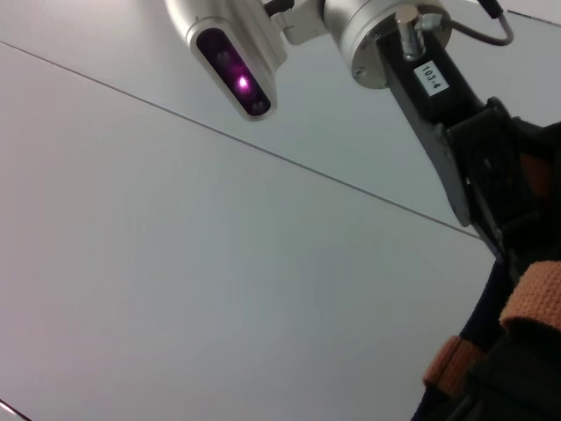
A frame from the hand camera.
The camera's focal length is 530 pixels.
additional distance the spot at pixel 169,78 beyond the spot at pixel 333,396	22.9 cm
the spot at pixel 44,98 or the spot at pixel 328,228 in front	the spot at pixel 328,228
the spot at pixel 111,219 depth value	59.3 cm
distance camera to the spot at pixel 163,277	55.0 cm
